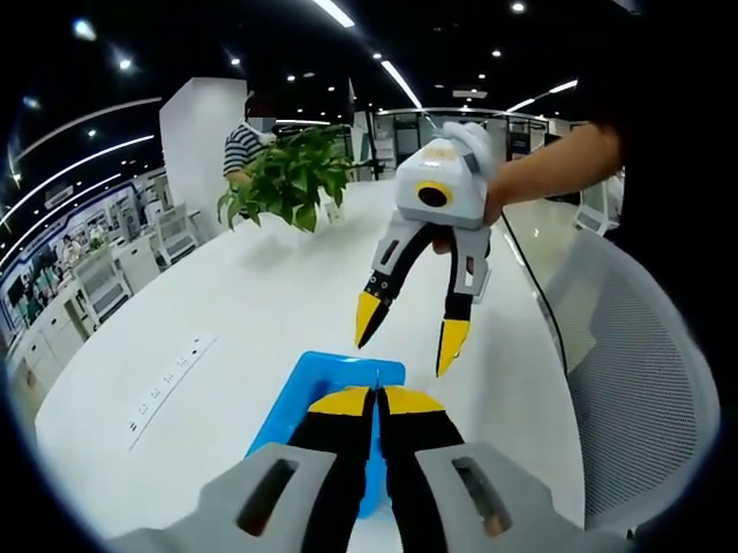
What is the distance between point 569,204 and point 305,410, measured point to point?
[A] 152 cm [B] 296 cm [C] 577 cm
[C]
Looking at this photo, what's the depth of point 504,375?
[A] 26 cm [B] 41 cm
[A]
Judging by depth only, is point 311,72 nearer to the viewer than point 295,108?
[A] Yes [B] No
[A]
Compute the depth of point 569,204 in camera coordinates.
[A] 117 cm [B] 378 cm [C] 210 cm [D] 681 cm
[B]
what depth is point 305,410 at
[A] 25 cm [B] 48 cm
[A]
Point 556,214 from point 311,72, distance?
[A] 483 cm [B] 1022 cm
[A]
